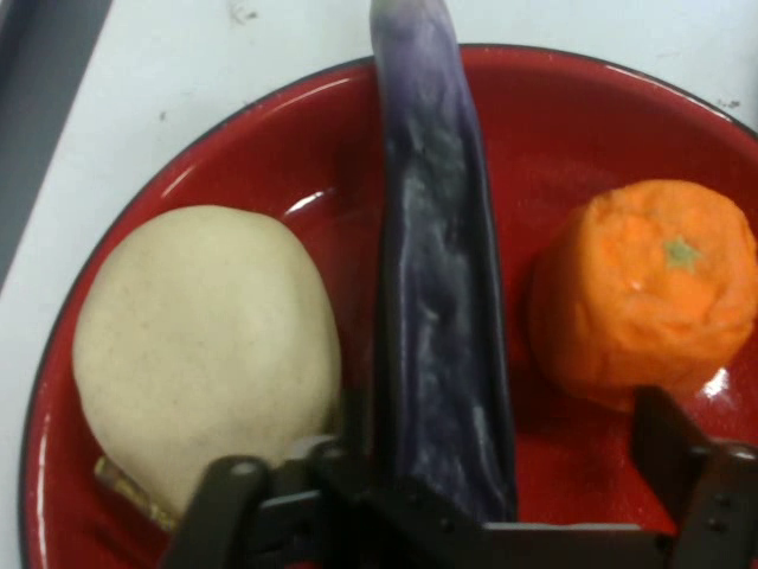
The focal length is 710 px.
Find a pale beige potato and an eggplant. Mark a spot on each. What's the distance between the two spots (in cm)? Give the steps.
Pale beige potato: at (206, 346), depth ≈ 17.5 cm
Eggplant: at (443, 417), depth ≈ 18.5 cm
Difference in the image plane ≈ 6.2 cm
Depth difference = 18.5 − 17.5 = 1.0 cm
Total distance = √(difference in the image plane² + depth difference²) = √(6.2² + 1.0²) = 6.3 cm
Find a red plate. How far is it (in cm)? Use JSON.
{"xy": [577, 127], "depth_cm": 23.5}
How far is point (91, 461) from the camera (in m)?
0.21
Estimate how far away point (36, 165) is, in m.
0.29
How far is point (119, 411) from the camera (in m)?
0.17
